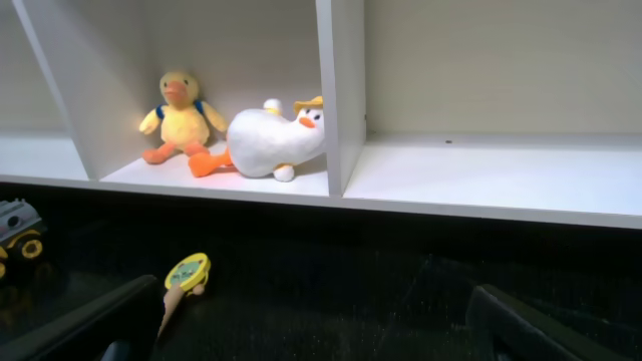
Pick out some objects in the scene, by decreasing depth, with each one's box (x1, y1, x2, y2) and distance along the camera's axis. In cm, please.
- yellow duck plush toy: [139, 72, 228, 164]; 45.5 cm
- gray toy truck: [0, 200, 46, 281]; 40.0 cm
- white duck plush toy: [189, 96, 325, 182]; 34.7 cm

